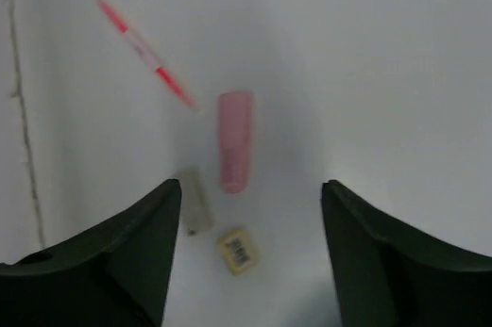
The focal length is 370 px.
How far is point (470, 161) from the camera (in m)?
0.301
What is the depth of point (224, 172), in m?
0.310
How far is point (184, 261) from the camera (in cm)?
31.1
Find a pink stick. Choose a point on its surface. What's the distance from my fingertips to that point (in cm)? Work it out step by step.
Where the fingertips would meet: at (250, 190), depth ≈ 14.9 cm
Pink stick: at (236, 139), depth ≈ 30.9 cm
Forward = object depth - fingertip depth = 30.9 - 14.9 = 16.0 cm
Right of the fingertips ≈ -1.4 cm
Down from the fingertips ≈ -1.9 cm
Distance = √(forward² + right² + down²) = √(16.0² + (-1.4)² + (-1.9)²) = 16.2 cm
